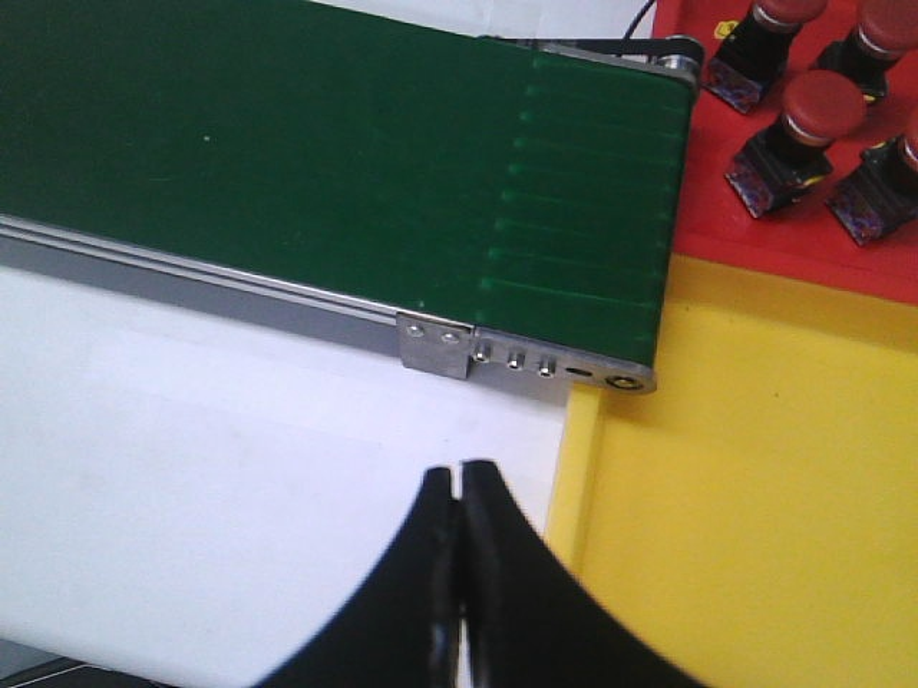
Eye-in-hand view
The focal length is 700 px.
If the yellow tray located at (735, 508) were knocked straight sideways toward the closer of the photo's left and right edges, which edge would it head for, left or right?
right
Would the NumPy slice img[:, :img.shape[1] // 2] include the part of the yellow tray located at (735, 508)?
no
